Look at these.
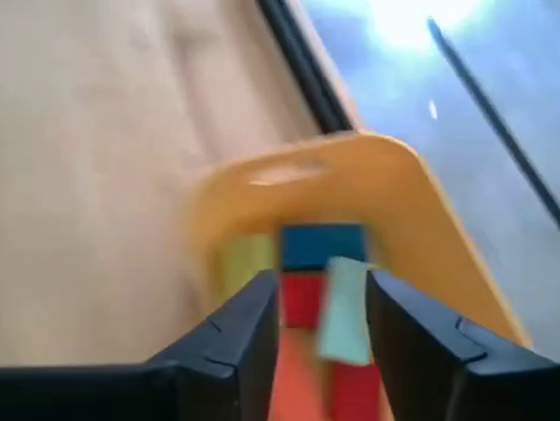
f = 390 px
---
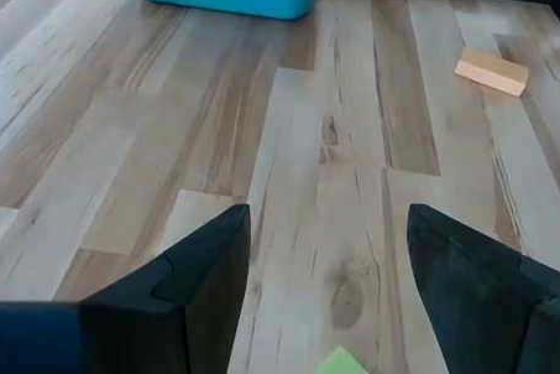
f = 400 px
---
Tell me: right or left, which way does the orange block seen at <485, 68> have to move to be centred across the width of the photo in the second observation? left
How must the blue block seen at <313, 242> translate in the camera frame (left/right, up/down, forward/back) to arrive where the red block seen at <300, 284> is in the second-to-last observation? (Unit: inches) left by 0 inches / down by 1 inch / back by 1 inch
